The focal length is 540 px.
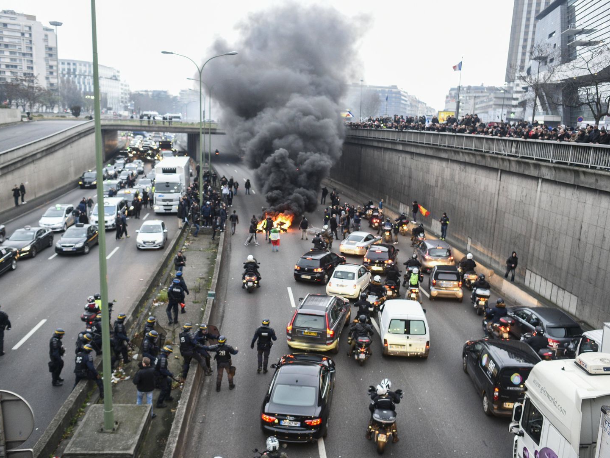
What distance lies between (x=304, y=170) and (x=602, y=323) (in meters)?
23.7

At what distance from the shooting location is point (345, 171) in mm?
52514

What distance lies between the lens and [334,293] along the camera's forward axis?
1893 cm

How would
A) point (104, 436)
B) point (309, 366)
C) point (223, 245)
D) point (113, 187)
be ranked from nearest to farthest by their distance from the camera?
point (104, 436)
point (309, 366)
point (223, 245)
point (113, 187)

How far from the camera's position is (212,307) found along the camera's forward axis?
55.5 feet

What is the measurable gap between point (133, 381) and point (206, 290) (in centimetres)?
916

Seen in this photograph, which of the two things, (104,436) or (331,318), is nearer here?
(104,436)

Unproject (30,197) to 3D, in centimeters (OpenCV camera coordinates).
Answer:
(-2016, -232, 3962)

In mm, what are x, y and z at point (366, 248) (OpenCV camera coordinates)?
(2947, 927, 26143)

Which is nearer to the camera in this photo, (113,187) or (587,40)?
(113,187)

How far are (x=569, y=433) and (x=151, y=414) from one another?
7.43m

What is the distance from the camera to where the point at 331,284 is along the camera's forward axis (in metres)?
19.0

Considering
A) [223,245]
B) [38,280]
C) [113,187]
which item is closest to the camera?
[38,280]

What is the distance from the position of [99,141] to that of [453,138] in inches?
906

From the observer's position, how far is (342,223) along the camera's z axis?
100 ft

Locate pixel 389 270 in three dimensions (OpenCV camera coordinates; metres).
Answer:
(2.97, 1.46, 19.07)

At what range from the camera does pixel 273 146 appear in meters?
38.8

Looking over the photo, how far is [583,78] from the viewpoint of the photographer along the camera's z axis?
4111cm

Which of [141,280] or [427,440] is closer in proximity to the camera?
[427,440]

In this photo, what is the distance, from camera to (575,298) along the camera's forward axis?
684 inches

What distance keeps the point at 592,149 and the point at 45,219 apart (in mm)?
26719

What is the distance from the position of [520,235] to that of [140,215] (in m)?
24.5

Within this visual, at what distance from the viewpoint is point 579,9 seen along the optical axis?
73.1m
